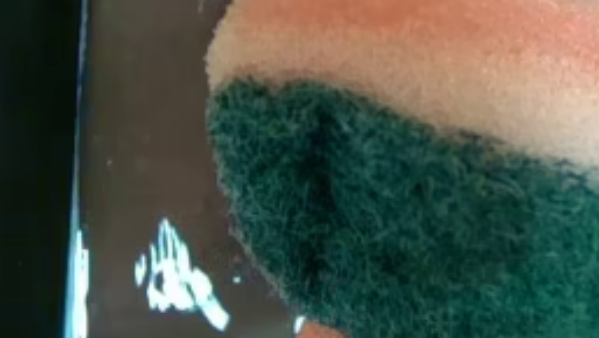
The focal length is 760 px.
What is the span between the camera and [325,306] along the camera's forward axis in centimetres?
7.4

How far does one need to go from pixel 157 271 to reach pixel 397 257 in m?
0.184

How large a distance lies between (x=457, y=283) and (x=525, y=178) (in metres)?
0.013

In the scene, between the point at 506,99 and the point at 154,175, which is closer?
the point at 506,99

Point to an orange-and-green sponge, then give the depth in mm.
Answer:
(506, 192), 58 mm

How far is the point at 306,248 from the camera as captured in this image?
0.230ft

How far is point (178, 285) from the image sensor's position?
0.794 ft

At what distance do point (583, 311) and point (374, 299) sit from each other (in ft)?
0.062

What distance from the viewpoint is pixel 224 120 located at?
6.4 cm

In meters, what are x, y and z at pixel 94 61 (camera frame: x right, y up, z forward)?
(-0.056, 0.030, 0.219)

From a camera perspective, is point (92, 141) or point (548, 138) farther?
point (92, 141)

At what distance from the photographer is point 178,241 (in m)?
0.236

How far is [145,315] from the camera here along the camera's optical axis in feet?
0.812

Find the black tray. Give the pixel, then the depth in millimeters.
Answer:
(36,155), 211 millimeters

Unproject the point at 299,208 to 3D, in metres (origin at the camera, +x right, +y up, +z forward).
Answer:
(0.000, -0.003, 0.067)

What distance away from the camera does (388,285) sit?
69 millimetres

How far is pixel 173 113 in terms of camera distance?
22.1 centimetres

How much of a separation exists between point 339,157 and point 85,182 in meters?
0.183
